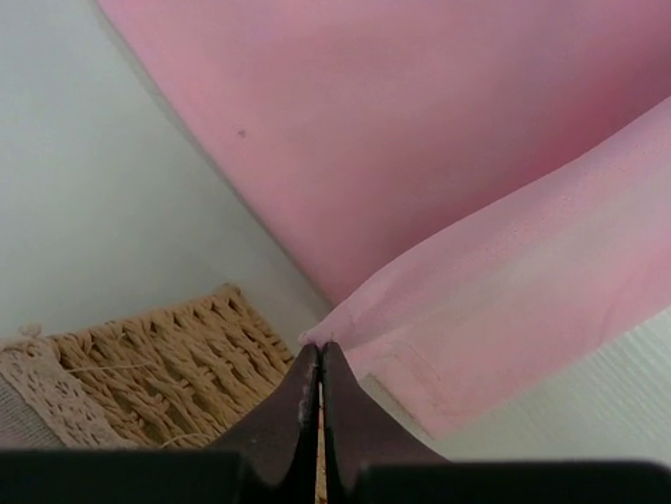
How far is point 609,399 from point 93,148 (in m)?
0.269

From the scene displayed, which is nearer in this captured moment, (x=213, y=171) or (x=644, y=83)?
(x=644, y=83)

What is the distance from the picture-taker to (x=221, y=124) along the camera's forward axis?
261 millimetres

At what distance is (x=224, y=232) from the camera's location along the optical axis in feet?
0.870

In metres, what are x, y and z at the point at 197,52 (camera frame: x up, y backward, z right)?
(0.092, -0.260, -0.064)

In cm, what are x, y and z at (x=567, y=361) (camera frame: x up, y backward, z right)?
(-4.8, -23.9, 10.1)

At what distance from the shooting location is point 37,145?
0.921 feet

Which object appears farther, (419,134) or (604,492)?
(419,134)

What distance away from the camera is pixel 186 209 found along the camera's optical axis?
0.879ft

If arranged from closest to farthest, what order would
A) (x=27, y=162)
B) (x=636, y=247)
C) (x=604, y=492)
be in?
1. (x=604, y=492)
2. (x=636, y=247)
3. (x=27, y=162)

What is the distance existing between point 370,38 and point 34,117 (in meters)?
0.174

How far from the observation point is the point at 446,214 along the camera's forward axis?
24.5 cm

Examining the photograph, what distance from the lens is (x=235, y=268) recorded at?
0.871ft

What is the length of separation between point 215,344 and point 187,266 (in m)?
0.062

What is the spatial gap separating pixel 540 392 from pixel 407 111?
0.137m

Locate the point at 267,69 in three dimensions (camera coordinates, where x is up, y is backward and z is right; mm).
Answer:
(82, -254, -31)

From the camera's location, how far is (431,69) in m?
0.240

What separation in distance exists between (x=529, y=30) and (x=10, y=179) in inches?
10.26

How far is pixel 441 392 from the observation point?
9.63 inches

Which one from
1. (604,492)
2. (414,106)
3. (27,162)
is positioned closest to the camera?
(604,492)

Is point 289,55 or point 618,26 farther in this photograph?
point 289,55

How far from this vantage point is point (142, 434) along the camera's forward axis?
16.5 cm

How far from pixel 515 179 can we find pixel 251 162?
0.118 m
